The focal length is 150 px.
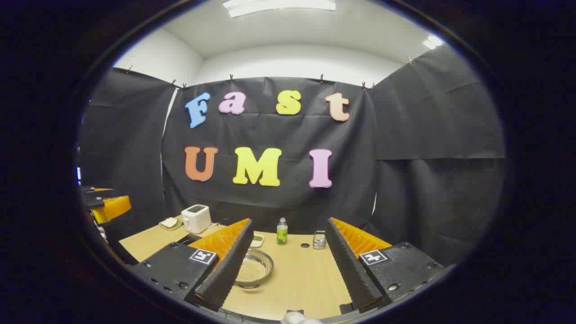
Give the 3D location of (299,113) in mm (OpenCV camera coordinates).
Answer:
(79, -476, 1076)

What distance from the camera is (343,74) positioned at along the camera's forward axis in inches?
42.57

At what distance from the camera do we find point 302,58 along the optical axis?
3.661ft

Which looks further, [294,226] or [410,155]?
[294,226]

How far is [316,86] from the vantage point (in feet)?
3.530

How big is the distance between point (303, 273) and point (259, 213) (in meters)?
0.639

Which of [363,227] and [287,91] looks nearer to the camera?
[363,227]

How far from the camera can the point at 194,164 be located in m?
1.028

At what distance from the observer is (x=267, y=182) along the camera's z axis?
105.3 centimetres

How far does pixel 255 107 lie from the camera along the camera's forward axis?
1073 mm

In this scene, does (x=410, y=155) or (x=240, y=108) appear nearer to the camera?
(x=410, y=155)

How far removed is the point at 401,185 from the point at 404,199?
0.109 m

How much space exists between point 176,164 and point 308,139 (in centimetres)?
119.1

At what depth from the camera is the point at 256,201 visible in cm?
103.4

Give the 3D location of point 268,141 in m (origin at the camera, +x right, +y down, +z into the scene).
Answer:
(-0.155, -0.214, 1.073)

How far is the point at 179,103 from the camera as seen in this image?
104.1 centimetres

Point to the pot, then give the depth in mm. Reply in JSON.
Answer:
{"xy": [253, 268], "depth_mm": 499}

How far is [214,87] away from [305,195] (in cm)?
139.6
